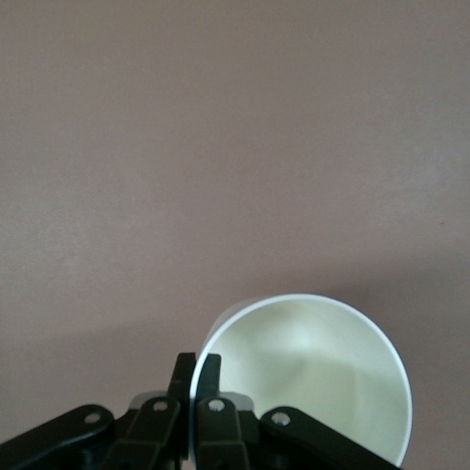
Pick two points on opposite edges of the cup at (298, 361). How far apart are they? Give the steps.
True size ≈ 7.9 cm
Edge pixels: (210, 333), (411, 397)
Apparent size = sqrt((411 - 210)^2 + (397 - 333)^2) = 211 px
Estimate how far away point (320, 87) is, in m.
0.359
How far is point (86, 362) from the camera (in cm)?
34.8
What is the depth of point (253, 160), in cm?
35.6
